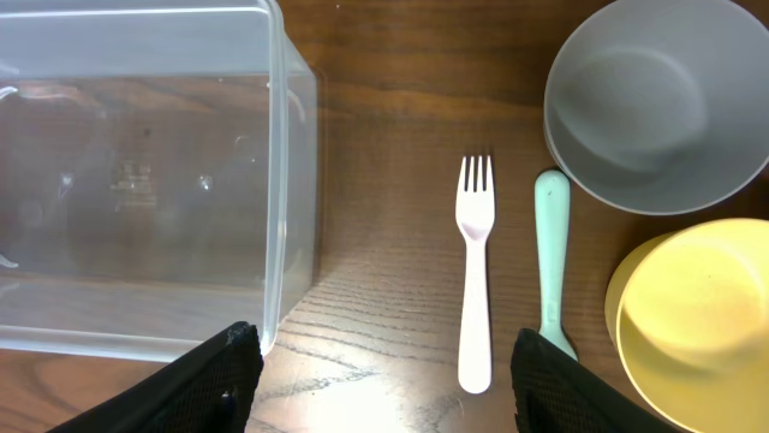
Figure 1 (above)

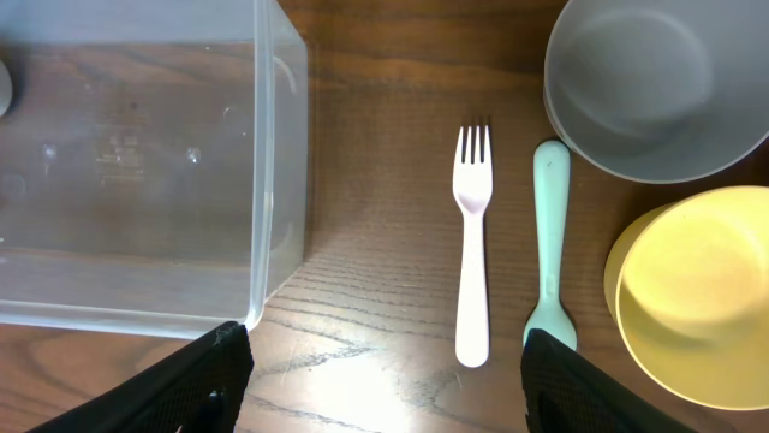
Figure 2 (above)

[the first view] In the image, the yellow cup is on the right.
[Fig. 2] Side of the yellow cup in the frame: right.
